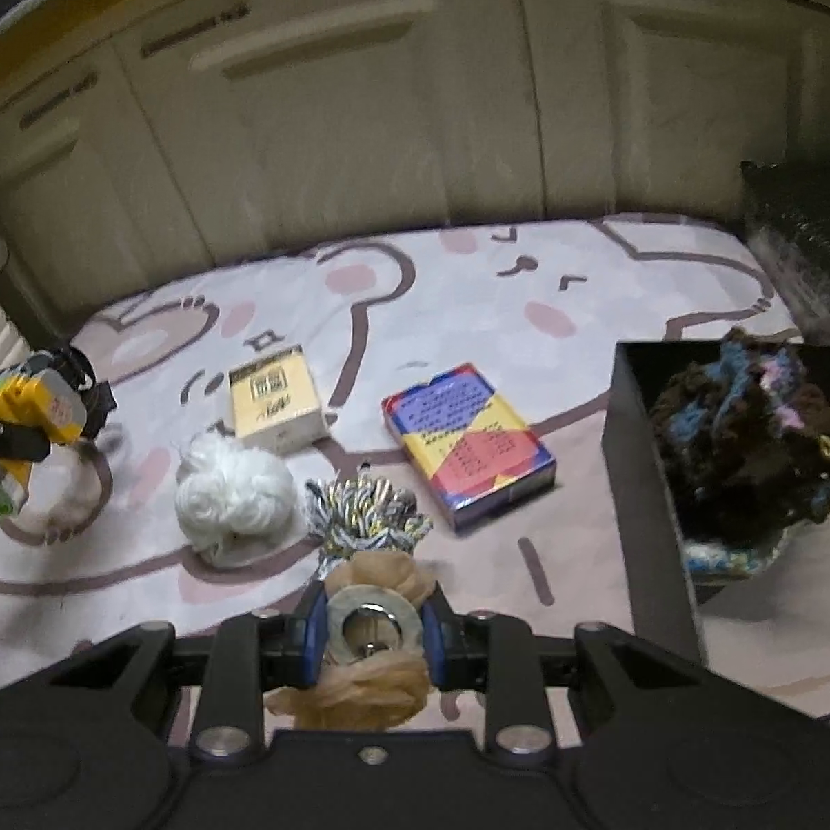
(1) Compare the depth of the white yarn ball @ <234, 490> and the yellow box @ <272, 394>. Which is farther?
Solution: Farther: the yellow box
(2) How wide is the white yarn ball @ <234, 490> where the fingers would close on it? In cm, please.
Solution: My estimate is 6.2 centimeters.
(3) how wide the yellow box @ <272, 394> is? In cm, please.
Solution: Around 5.3 centimeters, I'd say.
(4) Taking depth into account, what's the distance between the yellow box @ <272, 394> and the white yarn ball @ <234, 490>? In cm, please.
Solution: Estimated: 8.0 centimeters.
